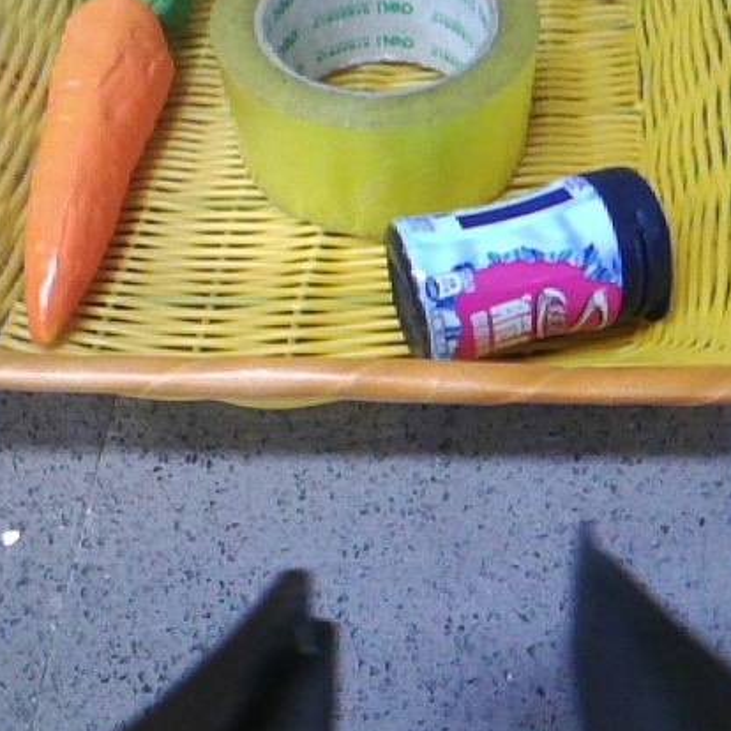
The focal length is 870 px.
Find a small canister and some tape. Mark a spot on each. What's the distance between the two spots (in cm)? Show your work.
Small canister: pixel (527, 265), depth ≈ 24.7 cm
Tape: pixel (376, 101), depth ≈ 27.2 cm
Gap in the image plane ≈ 7.0 cm
Depth gap = 27.2 - 24.7 = 2.5 cm
Straight-line distance = √(gap in the image plane² + depth gap²) = √(7.0² + 2.5²) = 7.4 cm
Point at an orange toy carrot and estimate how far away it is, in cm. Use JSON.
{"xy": [92, 156], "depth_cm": 29.5}
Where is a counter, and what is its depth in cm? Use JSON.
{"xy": [437, 498], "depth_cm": 26.7}
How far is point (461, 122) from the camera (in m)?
0.273
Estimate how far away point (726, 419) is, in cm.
27.8
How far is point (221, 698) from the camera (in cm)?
8.1
